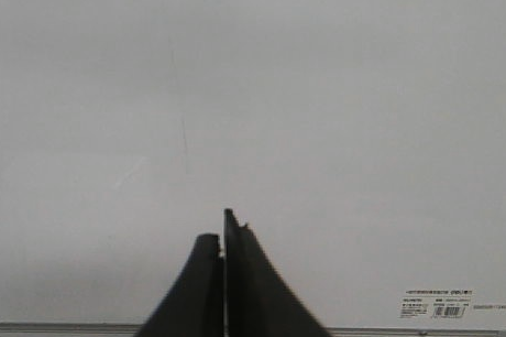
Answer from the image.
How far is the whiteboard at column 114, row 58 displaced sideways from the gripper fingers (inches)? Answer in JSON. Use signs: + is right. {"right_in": -2.4}
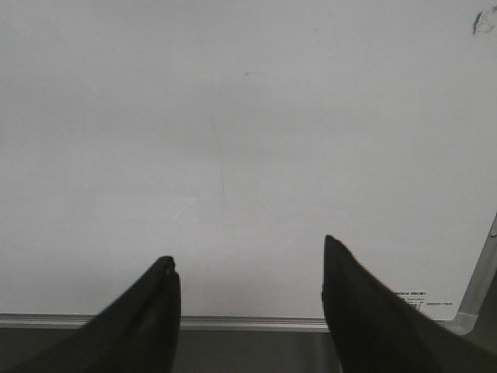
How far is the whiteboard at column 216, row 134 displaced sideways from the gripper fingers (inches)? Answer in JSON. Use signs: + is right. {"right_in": -1.1}
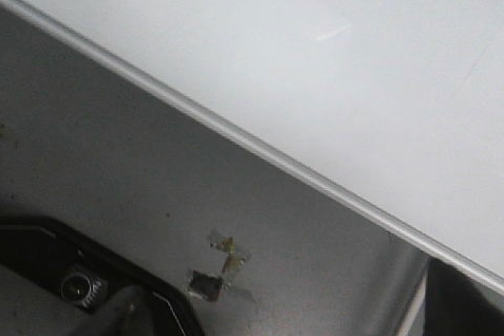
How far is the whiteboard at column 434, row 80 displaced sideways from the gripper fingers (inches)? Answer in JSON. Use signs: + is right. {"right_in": 3.8}
